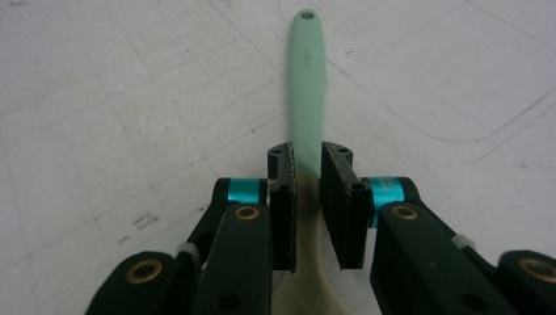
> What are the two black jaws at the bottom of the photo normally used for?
They are normally used for gripping and holding objects.
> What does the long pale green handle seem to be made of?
It seems to be made of plastic.
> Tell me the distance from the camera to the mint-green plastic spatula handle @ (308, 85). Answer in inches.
5.3
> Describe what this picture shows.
A black gripper with teal parts has its two jaws on either side of a utensil with a mint-green handle and a beige lower part, over a scuffed, whitish surface with faint lines.
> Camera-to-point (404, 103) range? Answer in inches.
5.1
